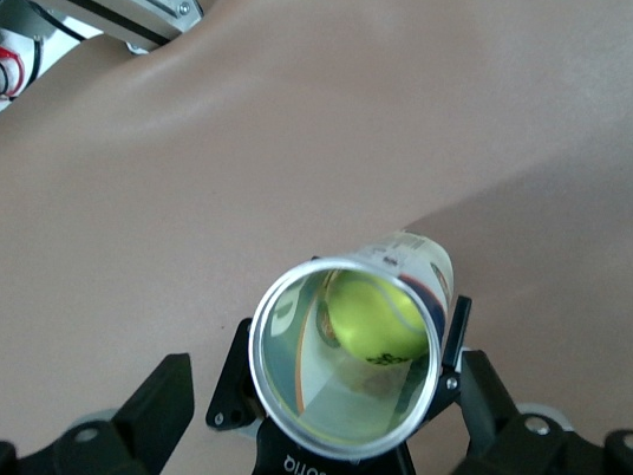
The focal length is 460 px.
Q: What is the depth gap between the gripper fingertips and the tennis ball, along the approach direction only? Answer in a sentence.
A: The approach depth from the fingertips to the tennis ball is about 2.8 cm.
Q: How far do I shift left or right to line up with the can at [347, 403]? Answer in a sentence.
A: With respect to the gripper tips, the lateral displacement of the can is 0.7 cm to the right.
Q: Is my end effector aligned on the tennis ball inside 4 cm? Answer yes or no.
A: yes
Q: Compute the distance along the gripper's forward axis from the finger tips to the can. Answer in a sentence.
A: In the pointing direction, the distance still to close between the jaws and the can is 1.8 cm.
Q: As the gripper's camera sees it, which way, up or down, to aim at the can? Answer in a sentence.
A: Seen from the hand camera, aiming at the can calls for a shift down.
